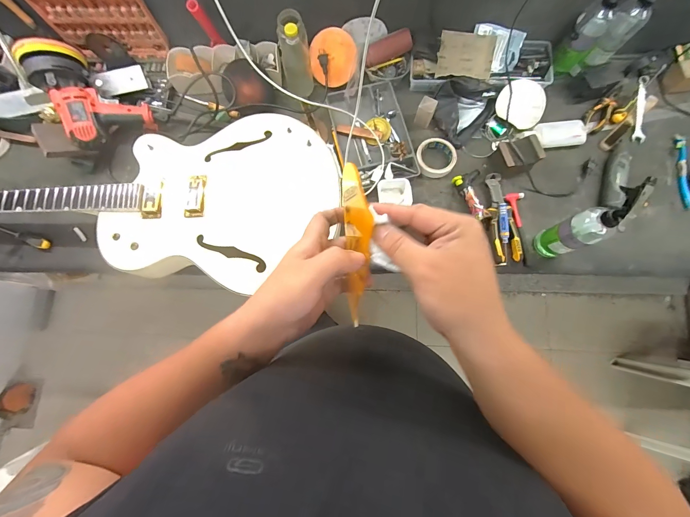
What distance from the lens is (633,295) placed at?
1390mm

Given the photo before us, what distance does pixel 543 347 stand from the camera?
4.524ft

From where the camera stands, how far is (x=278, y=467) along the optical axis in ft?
0.62

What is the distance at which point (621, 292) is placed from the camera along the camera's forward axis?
137.8 centimetres

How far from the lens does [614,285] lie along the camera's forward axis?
1.36m

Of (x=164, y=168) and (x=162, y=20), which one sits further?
(x=162, y=20)

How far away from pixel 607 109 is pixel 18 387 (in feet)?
7.92

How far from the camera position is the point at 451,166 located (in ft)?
2.40

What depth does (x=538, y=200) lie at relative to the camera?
0.74 meters

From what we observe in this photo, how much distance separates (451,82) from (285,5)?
17.00 inches

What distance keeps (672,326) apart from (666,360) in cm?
17.9

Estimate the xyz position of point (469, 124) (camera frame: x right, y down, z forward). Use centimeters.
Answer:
(31.9, -34.1, 78.1)

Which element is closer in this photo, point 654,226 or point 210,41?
point 654,226

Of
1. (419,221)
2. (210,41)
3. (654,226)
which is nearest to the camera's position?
(419,221)

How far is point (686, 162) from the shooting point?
74.7cm

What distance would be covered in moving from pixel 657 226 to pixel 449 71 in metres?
0.61

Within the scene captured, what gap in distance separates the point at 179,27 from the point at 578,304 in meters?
1.75

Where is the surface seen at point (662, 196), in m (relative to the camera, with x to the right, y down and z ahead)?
(0.743, -0.145, 0.716)

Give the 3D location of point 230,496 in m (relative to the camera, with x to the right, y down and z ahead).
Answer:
(-0.064, 0.134, 0.172)

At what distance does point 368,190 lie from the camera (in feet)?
2.35

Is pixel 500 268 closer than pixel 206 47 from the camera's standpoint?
Yes

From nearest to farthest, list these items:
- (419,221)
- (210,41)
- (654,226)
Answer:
(419,221) < (654,226) < (210,41)

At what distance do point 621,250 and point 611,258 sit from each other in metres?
0.03
